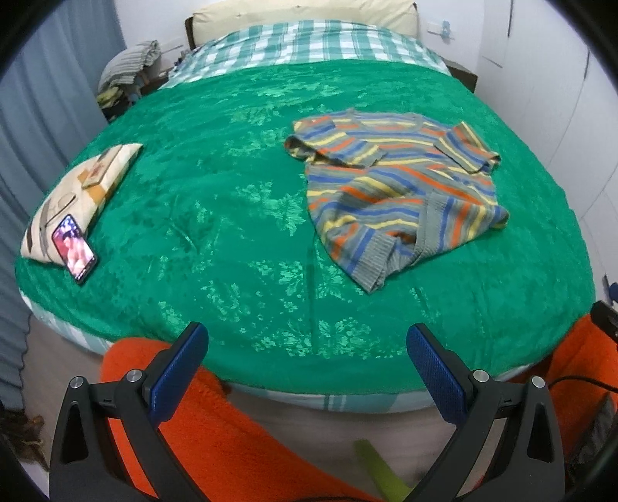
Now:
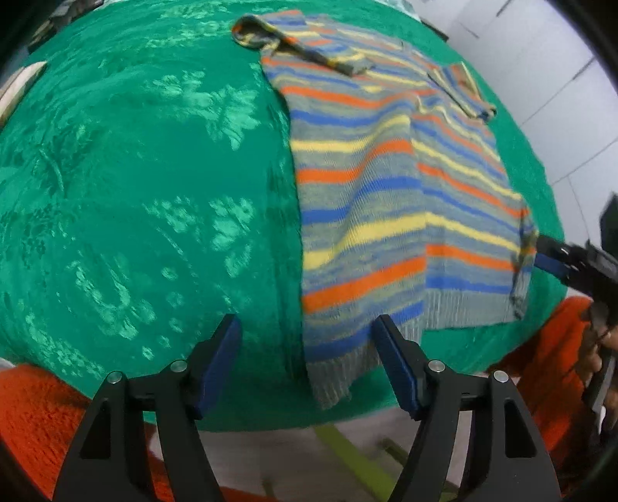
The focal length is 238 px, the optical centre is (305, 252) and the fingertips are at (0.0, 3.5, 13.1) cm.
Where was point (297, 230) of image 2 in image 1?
[320, 275]
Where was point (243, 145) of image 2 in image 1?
[295, 233]
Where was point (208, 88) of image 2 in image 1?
[275, 196]
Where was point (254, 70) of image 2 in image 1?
[302, 179]
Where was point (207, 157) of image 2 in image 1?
[278, 240]
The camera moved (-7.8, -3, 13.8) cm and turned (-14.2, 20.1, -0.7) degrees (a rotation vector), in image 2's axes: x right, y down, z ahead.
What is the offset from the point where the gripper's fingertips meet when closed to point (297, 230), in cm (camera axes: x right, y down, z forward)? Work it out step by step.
In image 1: (320, 275)
Lens distortion: small
Without the rotation = (320, 275) rotated by (14.2, -20.1, 0.7) degrees = (234, 214)
Disparity in x = 234 − 297 = -63 px
Pixels from centre = 234 − 305 = -71 px
Depth = (focal length × move right − pixels from centre × move ahead) ÷ disparity = (238 × (-7.8) − (-71) × 13.8) ÷ (-63) = (-1856.4 − (-979.8)) ÷ (-63) = -876.6 ÷ (-63) = 13.9 cm
Right of the camera = (x − centre x) × depth ÷ focal length = (297 − 305) × 13.9 ÷ 238 = -0.5 cm
Down from the camera = (y − centre y) × depth ÷ focal length = (230 − 252) × 13.9 ÷ 238 = -1.3 cm
Offset = (right, down, depth) − fingertips = (-0.5, -1.3, 13.9) − (0.0, 3.5, 13.1) = (-0.5, -4.8, 0.8) cm
Would the fingertips close on that exact spot? no
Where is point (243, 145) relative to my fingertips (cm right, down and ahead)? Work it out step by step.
In image 1: (295, 233)
Lens distortion: too large to triangulate
Depth by eye ≈ 15.0 cm
Right of the camera ≈ -4.4 cm
Down from the camera ≈ -7.5 cm
Offset = (right, down, depth) − fingertips = (-4.4, -7.5, 15.0) − (0.0, 3.5, 13.1) = (-4.4, -11.0, 1.9) cm
Would the fingertips close on that exact spot? no
